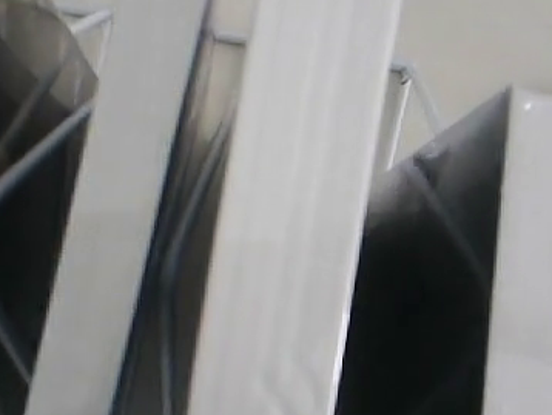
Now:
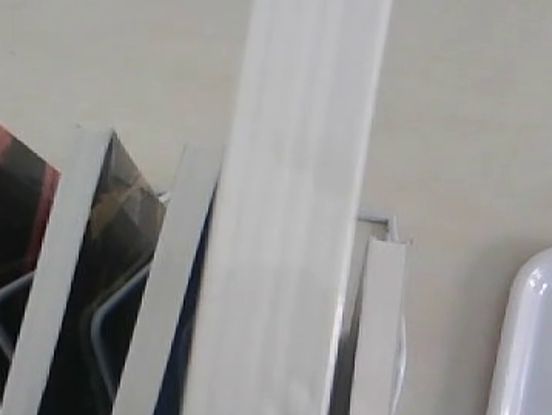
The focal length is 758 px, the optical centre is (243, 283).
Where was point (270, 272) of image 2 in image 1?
moved
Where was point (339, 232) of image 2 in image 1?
moved
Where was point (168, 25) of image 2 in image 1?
out of view
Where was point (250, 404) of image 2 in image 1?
moved
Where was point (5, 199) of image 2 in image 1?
out of view
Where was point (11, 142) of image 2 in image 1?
out of view
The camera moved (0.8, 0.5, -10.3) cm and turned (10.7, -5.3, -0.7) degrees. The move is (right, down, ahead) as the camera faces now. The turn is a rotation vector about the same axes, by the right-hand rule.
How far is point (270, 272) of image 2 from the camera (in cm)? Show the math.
In image 1: it moved, so can't triangulate
Estimated depth ≈ 8.8 cm
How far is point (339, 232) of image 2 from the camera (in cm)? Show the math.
In image 1: it moved, so can't triangulate
Estimated depth ≈ 8.7 cm
